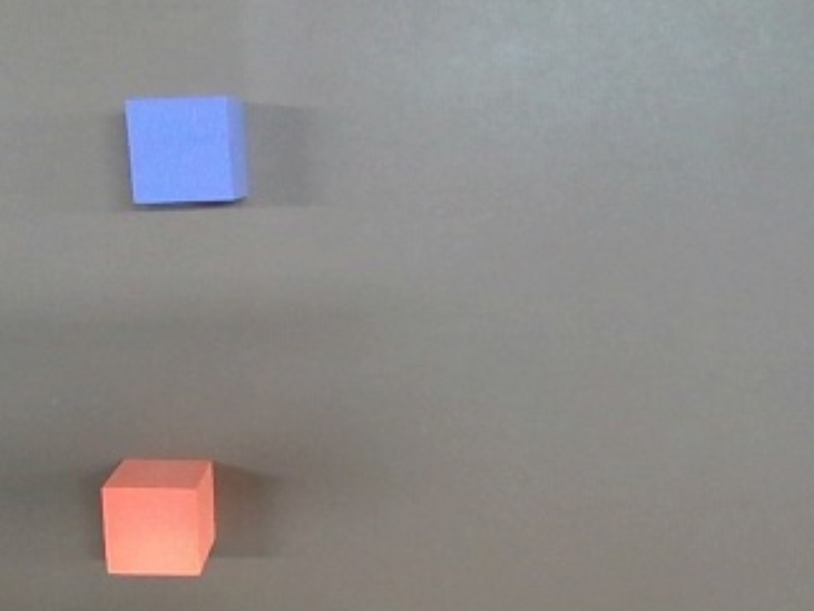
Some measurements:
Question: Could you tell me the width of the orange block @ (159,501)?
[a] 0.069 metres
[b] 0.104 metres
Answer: a

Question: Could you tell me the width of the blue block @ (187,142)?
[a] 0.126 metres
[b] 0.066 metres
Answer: b

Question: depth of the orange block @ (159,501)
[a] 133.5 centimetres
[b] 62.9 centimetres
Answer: b

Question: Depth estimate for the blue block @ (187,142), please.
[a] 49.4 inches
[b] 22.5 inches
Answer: b

